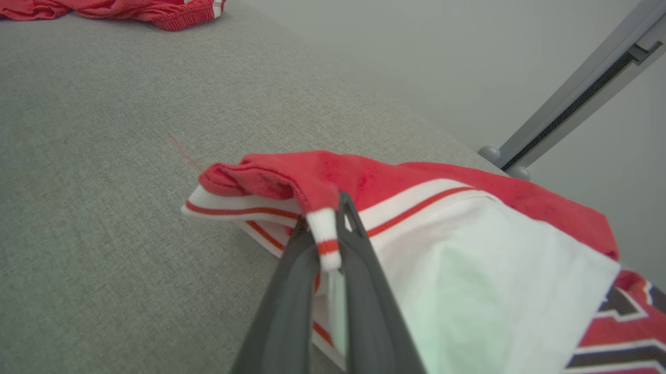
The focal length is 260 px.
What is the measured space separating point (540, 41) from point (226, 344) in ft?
1.885

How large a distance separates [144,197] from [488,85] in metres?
0.568

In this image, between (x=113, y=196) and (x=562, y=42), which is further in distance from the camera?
(x=562, y=42)

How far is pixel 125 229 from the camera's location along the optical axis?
14.5 cm

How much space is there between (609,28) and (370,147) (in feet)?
1.387

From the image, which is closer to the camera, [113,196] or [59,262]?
[59,262]

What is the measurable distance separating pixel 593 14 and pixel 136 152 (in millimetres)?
589

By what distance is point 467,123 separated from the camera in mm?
547

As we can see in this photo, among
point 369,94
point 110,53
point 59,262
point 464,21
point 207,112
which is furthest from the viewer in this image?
point 464,21

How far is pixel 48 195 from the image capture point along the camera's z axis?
0.482 ft

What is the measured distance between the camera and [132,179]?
16.4cm

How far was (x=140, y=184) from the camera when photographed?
0.535 feet

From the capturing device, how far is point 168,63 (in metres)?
0.243

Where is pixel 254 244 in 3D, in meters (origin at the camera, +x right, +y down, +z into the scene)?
(-0.047, 0.037, 0.157)

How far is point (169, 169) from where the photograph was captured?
0.174 meters

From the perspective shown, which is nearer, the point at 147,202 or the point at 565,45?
the point at 147,202

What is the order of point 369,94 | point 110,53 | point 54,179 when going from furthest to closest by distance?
point 369,94
point 110,53
point 54,179

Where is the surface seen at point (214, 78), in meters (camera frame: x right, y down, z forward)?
(-0.113, -0.102, 0.246)

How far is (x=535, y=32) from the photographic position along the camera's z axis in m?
0.401

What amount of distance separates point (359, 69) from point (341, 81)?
1.274ft

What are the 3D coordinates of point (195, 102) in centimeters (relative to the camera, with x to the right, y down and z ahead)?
(-11.7, -7.0, 21.9)

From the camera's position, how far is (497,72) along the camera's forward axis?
0.464 meters

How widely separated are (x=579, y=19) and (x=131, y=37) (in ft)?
1.950
